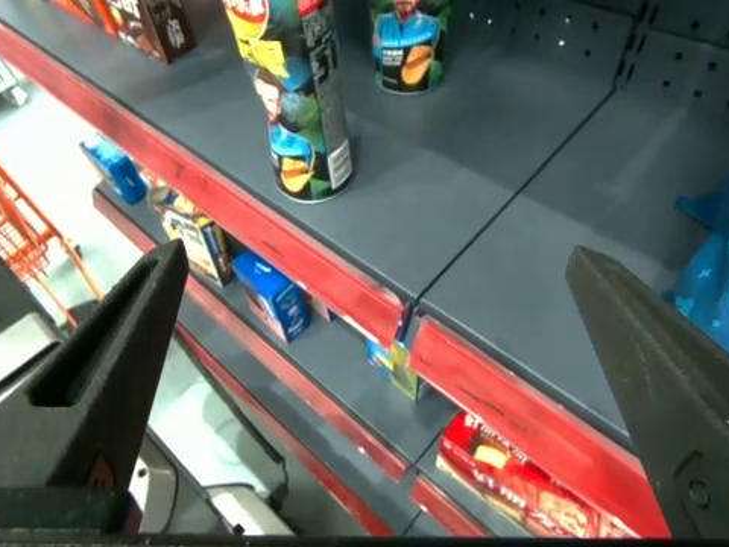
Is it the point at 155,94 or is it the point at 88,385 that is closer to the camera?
the point at 88,385

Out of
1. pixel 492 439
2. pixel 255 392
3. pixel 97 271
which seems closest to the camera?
pixel 492 439

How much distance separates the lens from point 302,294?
744mm

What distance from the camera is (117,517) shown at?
62 millimetres

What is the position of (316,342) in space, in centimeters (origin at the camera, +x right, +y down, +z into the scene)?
(-7.8, 11.0, 80.5)

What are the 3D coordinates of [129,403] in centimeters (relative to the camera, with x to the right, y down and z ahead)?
(-4.2, 2.3, 8.8)

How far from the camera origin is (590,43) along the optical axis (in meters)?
0.440

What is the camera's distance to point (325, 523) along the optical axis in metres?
1.170

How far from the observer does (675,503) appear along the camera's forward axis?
0.086 metres

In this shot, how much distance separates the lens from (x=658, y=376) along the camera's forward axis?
89 mm

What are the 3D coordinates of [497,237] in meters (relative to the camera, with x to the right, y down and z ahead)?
(0.095, -0.026, 0.366)

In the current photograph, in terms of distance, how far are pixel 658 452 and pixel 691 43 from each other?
0.417 metres

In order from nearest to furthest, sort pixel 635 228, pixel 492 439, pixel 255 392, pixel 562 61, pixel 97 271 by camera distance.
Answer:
pixel 635 228 → pixel 562 61 → pixel 492 439 → pixel 255 392 → pixel 97 271

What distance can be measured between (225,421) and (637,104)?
1234 mm

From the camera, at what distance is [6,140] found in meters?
2.152

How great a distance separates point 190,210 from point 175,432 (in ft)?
2.801

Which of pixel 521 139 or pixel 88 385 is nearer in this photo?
pixel 88 385

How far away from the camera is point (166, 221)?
79.2 centimetres

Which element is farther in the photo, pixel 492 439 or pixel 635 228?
pixel 492 439

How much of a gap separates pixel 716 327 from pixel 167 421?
139.8 centimetres

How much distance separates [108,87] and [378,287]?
38.2cm

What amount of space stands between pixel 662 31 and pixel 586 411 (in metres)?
0.308

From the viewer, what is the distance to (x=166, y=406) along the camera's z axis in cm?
140.6
